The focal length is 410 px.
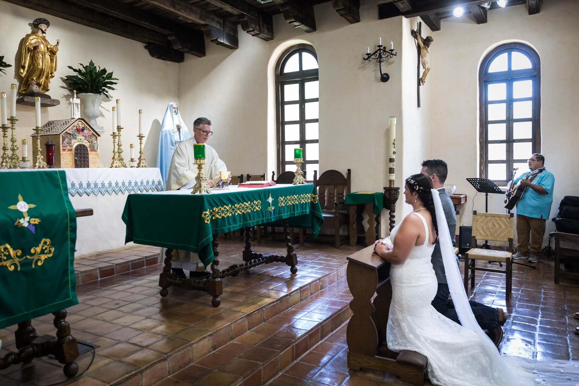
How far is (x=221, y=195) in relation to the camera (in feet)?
12.1

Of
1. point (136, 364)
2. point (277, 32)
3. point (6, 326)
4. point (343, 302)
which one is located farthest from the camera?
point (277, 32)

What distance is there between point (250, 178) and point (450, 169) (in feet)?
12.4

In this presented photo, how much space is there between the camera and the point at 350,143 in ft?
22.6

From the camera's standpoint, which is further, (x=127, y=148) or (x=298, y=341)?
(x=127, y=148)

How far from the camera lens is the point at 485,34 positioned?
7430 mm

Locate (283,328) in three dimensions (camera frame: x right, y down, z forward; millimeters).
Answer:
(-48, 1155, 3514)

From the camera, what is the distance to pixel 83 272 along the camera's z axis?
4.50 meters

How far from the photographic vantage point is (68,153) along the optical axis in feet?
18.3

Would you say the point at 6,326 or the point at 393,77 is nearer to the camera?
the point at 6,326

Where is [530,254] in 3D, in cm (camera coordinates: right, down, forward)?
(395, 101, 676)

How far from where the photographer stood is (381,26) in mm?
6559

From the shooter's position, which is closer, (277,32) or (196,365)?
(196,365)

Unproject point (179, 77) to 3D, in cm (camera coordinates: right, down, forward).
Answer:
(-231, -242, 864)

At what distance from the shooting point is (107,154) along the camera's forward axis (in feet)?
23.5

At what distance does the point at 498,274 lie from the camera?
5.79 metres

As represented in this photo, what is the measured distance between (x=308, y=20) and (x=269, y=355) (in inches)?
220

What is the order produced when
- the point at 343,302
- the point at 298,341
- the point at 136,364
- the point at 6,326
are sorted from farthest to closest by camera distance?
the point at 343,302 → the point at 298,341 → the point at 136,364 → the point at 6,326

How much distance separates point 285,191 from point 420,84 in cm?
395

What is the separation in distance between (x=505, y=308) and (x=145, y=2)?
21.6 feet

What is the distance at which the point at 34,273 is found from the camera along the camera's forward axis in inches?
88.7

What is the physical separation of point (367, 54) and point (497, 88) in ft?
9.41

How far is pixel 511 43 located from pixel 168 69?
656cm
